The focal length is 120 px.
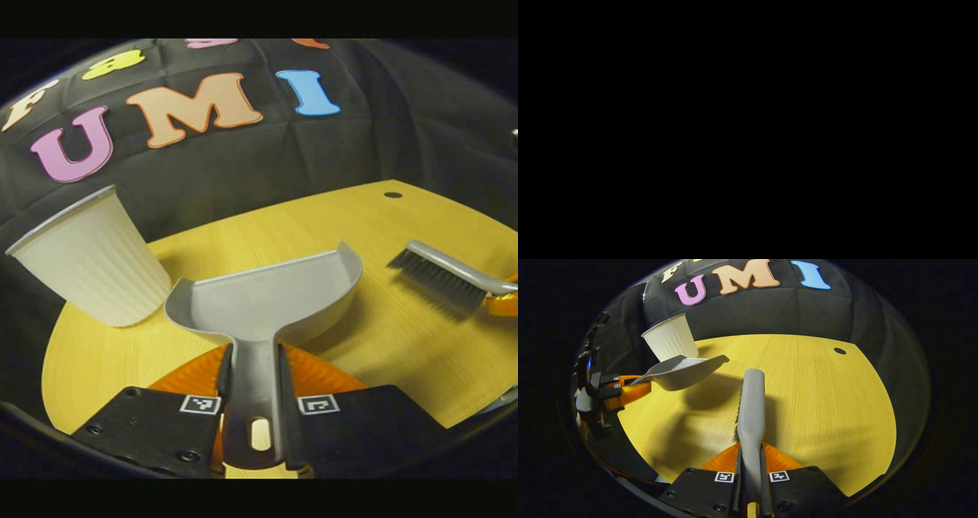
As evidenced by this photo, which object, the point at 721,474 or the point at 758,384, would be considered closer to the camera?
the point at 721,474

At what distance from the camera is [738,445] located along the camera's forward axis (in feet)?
0.411

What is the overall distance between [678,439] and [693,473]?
176mm

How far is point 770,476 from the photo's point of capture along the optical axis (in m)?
0.063

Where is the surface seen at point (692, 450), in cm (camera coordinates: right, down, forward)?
(-10.4, 12.9, 17.5)

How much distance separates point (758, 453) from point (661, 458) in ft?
0.749

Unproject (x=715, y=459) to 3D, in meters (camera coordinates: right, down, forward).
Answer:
(-0.032, 0.078, 0.092)

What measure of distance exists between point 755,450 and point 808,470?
0.058m

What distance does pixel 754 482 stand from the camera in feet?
0.252

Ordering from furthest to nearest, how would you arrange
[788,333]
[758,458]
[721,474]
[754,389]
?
[788,333] → [754,389] → [758,458] → [721,474]

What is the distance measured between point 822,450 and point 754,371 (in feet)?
0.595

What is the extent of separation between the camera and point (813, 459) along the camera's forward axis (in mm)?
133

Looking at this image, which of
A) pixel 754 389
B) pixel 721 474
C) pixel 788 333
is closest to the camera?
pixel 721 474

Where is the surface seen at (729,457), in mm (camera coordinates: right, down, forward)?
(-20, 78, 100)

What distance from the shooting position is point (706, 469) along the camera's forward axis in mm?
76

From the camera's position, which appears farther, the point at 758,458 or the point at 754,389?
the point at 754,389

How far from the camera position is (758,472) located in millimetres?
85

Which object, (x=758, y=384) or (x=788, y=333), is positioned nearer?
(x=758, y=384)

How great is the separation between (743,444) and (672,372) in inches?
5.79

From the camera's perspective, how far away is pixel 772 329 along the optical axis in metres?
0.508

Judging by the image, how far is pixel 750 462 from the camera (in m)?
0.094

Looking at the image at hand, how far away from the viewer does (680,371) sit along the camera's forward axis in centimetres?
15.6
